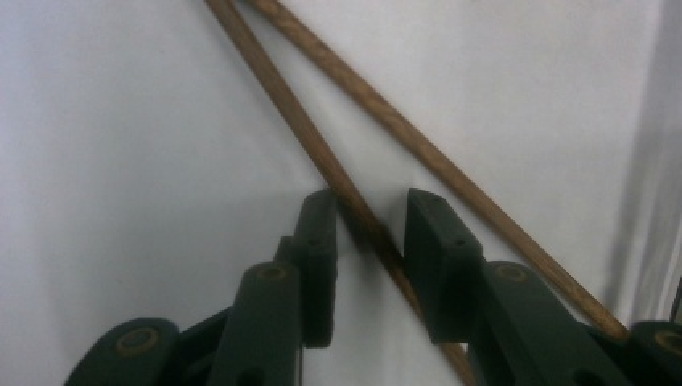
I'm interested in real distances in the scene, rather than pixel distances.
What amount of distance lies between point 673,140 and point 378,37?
0.103 metres

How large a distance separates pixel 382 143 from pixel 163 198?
0.221ft

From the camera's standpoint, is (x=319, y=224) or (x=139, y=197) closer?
(x=319, y=224)

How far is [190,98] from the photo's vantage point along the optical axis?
9.8 cm

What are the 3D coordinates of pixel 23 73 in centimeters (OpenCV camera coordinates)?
(-8.4, -3.2, 9.3)

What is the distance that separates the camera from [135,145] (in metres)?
0.099

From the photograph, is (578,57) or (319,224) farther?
(578,57)

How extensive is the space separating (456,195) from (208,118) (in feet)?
0.258

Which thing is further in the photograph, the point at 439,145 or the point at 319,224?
the point at 439,145

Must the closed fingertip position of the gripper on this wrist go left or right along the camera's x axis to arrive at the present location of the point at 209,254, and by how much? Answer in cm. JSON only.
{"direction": "left", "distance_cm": 5.0}

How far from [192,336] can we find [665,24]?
0.498ft

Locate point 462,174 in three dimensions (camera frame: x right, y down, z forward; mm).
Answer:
(38, -6, 110)

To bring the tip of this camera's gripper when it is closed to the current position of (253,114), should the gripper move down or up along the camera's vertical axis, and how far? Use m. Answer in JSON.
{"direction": "up", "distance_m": 0.029}

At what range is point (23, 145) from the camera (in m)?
0.097

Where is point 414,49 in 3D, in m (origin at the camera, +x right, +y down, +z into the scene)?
(0.021, -0.041, 0.100)

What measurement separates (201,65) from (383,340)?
10.5cm

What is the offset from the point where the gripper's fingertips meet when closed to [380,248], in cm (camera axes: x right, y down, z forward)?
(0.4, 1.1, 0.0)

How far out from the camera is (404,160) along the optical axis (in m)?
0.108

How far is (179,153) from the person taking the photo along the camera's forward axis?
101mm

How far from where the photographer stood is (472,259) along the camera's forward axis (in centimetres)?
6.7

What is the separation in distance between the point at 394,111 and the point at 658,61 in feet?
0.276

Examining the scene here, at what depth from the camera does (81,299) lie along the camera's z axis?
0.109m

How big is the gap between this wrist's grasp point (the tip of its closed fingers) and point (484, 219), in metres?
0.039

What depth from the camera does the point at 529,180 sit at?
0.371ft

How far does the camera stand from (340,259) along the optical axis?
0.113 meters
